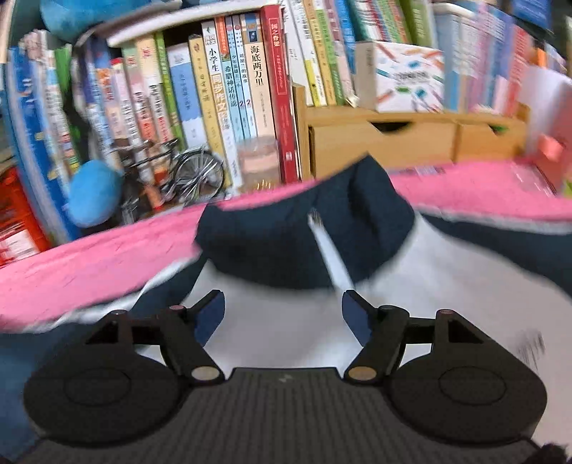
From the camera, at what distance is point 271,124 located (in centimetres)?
32.0

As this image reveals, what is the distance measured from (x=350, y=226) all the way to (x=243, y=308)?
11.5 centimetres

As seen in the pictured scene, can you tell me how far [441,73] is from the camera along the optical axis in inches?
11.09

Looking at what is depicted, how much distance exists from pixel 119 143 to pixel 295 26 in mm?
276

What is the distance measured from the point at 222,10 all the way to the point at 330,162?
0.771ft

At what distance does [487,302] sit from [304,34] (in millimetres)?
369

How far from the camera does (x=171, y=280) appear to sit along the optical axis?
194 mm

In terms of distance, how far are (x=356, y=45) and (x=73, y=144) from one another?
0.394 meters

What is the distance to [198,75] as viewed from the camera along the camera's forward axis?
0.906ft

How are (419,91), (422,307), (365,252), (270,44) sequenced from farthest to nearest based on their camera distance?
(419,91), (270,44), (365,252), (422,307)

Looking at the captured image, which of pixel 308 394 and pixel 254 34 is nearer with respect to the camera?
pixel 308 394

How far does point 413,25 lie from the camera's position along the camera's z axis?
29.1cm

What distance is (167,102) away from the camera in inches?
10.93

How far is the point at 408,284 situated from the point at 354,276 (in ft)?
0.135

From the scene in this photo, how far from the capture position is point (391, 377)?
5.6 centimetres

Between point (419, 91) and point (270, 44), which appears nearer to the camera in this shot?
point (270, 44)

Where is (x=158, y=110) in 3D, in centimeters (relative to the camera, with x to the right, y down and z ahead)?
(-15.6, -14.7, 27.8)

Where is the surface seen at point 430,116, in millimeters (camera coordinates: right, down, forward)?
(208, -163, 313)

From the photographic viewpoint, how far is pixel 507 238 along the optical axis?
0.187 metres

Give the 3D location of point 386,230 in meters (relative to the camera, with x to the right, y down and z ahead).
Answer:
(0.084, 0.000, 0.208)

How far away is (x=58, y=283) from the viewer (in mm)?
222

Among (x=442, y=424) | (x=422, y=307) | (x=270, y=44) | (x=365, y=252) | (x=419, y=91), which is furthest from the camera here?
(x=419, y=91)

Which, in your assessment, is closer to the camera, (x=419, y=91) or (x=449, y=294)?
(x=449, y=294)
